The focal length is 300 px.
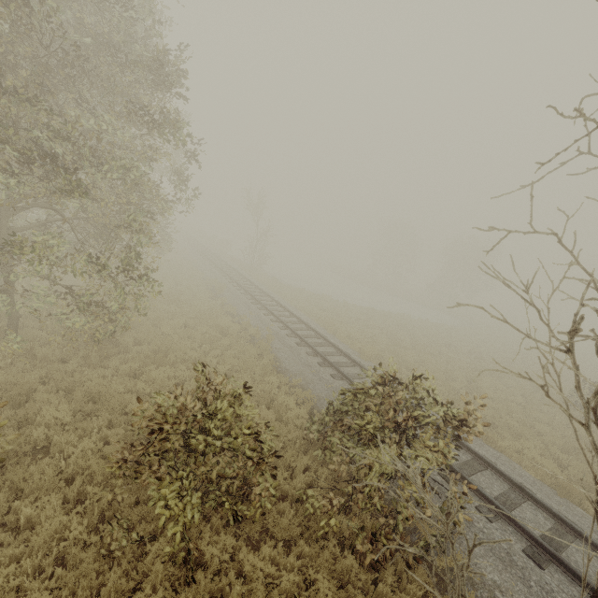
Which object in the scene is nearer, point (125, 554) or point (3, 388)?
point (125, 554)

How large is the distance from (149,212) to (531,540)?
1291cm

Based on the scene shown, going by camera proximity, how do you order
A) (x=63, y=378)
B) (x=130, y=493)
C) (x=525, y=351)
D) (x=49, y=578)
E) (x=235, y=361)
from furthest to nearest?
(x=525, y=351) → (x=235, y=361) → (x=63, y=378) → (x=130, y=493) → (x=49, y=578)

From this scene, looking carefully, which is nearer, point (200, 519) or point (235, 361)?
point (200, 519)

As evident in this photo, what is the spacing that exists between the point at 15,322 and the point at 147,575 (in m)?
8.86

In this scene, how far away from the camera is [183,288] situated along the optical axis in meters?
19.0

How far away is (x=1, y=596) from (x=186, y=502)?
8.90ft

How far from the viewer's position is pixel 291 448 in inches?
325

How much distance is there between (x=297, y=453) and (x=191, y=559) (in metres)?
3.52

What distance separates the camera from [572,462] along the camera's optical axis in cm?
1098

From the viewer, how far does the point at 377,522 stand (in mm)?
5473

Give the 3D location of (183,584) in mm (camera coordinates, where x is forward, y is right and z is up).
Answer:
(4484, -1731, -4281)

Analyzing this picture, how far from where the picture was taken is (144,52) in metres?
7.63

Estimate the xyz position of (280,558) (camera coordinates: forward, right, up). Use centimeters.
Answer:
(538, -33, -466)

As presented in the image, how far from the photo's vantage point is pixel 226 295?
20125mm

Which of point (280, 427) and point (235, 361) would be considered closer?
point (280, 427)

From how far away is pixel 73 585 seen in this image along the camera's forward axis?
4305 millimetres

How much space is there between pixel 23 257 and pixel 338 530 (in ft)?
28.7

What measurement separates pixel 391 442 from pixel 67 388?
338 inches

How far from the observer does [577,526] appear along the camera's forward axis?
742cm

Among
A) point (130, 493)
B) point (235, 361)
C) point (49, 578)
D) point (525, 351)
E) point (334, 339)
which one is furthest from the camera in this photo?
point (525, 351)

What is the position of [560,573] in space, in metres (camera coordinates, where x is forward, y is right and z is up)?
(6.08, 5.31, -5.58)

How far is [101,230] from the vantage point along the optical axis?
1038 centimetres
